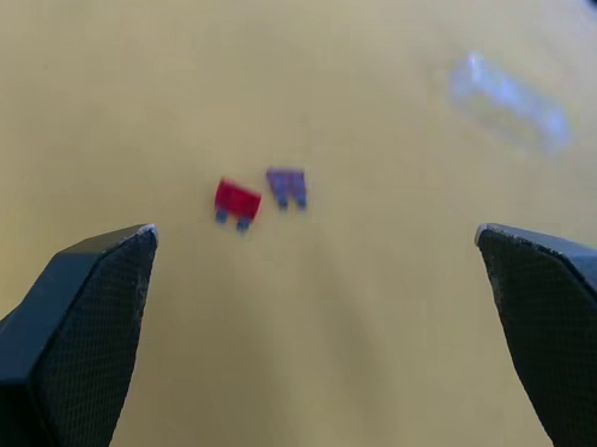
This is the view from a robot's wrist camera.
Q1. Which one is more distant from the lens: pixel column 224, row 239 or pixel column 52, row 275? Reply in plain English.
A1. Probably pixel column 224, row 239.

Q2. Of pixel column 144, row 242 and pixel column 107, row 298, which is a longer way from the camera? Reply in plain English.
A2. The more distant is pixel column 144, row 242.

Q3. i need the depth for pixel column 522, row 378
Roughly is fine. Reply in plain English.
A3. Somewhere near 89 millimeters.

Q4. Can you tell how far pixel column 196, row 194 is from the camera? Roughly is fine. Reply in plain English.
A4. Pixel column 196, row 194 sits about 204 millimeters away.

Q5. Give the depth of pixel column 209, row 205 relative to the camera. Roughly is fine. Reply in plain English.
A5. 204 millimeters or so.

Q6. So how far is pixel column 224, row 239 from pixel column 52, row 275? Roughly is fine. Reply in plain English.
A6. They're about 130 millimeters apart.

